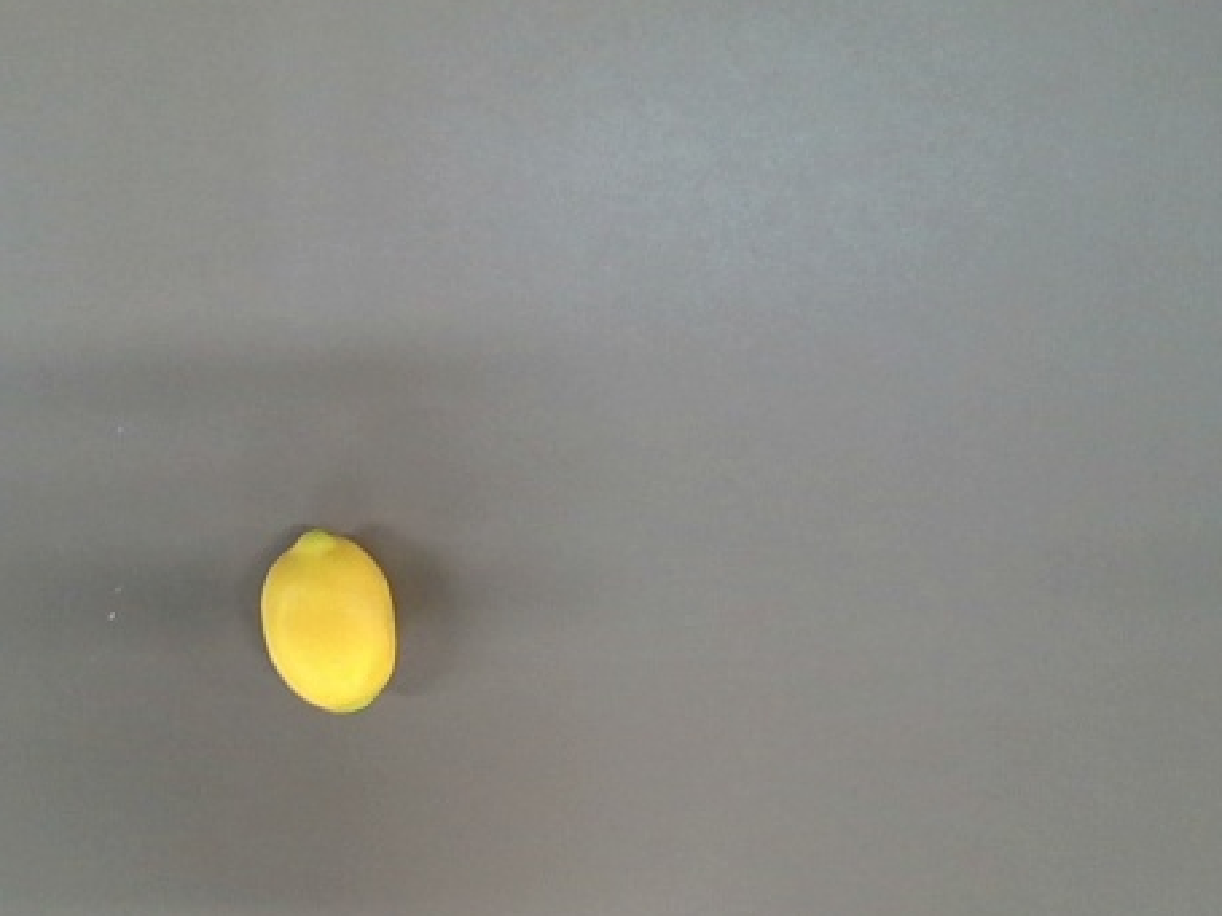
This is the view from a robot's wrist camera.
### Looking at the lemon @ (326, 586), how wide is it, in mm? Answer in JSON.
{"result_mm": 63}

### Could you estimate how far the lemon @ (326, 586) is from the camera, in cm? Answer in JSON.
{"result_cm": 48.1}

